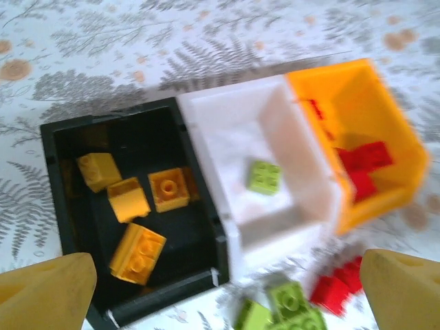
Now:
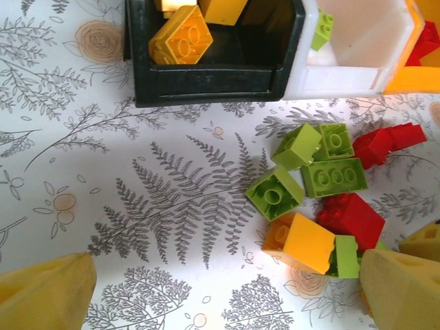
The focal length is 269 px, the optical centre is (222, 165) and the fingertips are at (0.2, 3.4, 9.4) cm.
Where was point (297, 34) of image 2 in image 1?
[223, 252]
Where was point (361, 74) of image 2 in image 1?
[306, 233]
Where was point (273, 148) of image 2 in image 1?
[235, 318]
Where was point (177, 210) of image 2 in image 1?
out of view
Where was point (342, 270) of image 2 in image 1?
out of view
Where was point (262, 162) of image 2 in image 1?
out of view
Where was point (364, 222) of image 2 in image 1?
out of view
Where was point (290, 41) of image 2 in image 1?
[218, 256]
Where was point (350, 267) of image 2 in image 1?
out of view
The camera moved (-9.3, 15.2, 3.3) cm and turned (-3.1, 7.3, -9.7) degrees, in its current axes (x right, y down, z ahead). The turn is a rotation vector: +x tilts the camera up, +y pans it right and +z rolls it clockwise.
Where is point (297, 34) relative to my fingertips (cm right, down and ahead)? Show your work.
Match in image 1: (223, 252)
Lens distortion: small
Without the rotation = (223, 252) rotated by (3.1, -7.3, 9.7) degrees = (176, 233)
Shift in y = 233 - 34 = 199 px
Pixels from centre = 233 - 165 = 68 px
Depth = (focal length * move down - pixels from centre * move ahead) / shift = (269 * 15.2 - 68 * 3.3) / 199 = (4088.8 - 224.4) / 199 = 3864.4 / 199 = 19.4 cm
Right of the camera: about 5.5 cm
Down from the camera: about -9.6 cm
Offset = (right, down, depth) - fingertips = (5.5, -9.6, 19.4) - (0.2, 3.4, 9.4) = (5.3, -13.0, 10.0) cm
Between the fingers? no
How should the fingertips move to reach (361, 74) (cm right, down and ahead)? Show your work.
Match in image 1: (306, 233)
Lens distortion: small
Without the rotation = (306, 233) rotated by (3.1, -7.3, 9.7) degrees = (258, 226)
Shift in y = 226 - 74 = 152 px
Pixels from centre = 226 - 165 = 61 px
Depth = (focal length * move down - pixels from centre * move ahead) / shift = (269 * 15.2 - 61 * 3.3) / 152 = (4088.8 - 201.3) / 152 = 3887.5 / 152 = 25.6 cm
Right of the camera: about 13.4 cm
Down from the camera: about -8.8 cm
Offset = (right, down, depth) - fingertips = (13.4, -8.8, 25.6) - (0.2, 3.4, 9.4) = (13.2, -12.2, 16.2) cm
Between the fingers? no
